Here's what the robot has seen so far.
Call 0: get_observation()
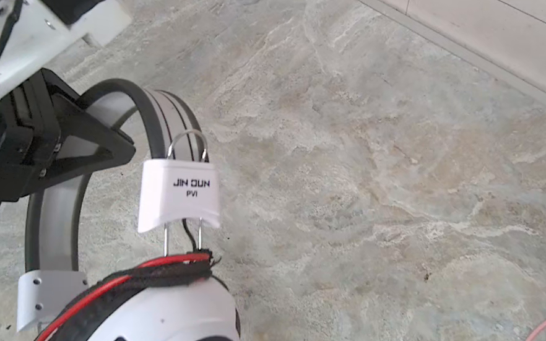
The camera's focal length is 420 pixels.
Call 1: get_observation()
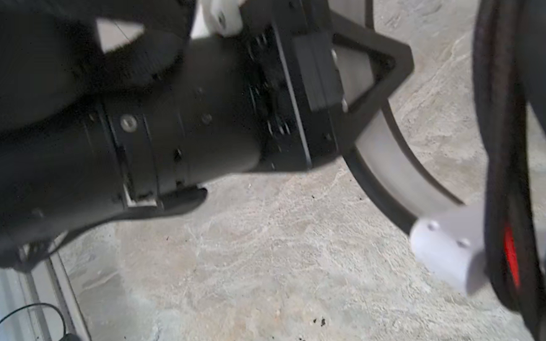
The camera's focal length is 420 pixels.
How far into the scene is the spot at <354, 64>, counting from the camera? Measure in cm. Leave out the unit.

20.5

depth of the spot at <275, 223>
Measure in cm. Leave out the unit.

51.0

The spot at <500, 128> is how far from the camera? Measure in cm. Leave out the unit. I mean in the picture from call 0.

49.3

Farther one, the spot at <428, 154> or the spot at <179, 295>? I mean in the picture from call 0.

spot at <428, 154>

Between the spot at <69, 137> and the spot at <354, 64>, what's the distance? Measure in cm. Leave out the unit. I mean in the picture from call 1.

13.1

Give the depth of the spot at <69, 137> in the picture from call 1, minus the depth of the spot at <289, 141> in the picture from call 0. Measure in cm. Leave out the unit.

-38.6

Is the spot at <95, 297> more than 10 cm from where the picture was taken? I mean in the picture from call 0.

yep

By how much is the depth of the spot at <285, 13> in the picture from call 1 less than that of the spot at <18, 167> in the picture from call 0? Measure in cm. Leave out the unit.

10.9

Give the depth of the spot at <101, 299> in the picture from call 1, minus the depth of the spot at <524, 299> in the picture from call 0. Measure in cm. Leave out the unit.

14.2

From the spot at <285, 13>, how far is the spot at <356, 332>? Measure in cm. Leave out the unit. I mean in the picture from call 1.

34.8

